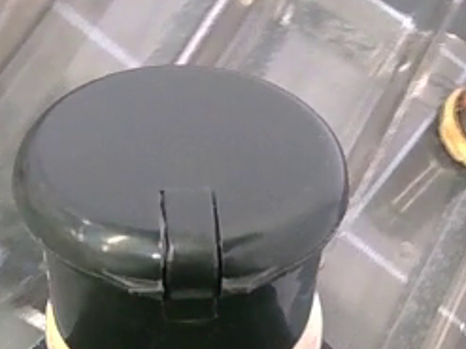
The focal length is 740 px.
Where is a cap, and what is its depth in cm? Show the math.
Pixel: (182, 189)
Opposite edges: (47, 268), (346, 175)
Size in the image = sqrt((346 - 47)^2 + (268 - 175)^2) = 313 px
Actual size ≈ 3.7 cm
Depth = focal length * actual size / size in the image = 740 * 3.7 / 313 = 8.7 cm
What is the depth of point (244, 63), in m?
0.343
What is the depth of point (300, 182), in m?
0.085
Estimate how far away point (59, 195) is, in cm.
8.2
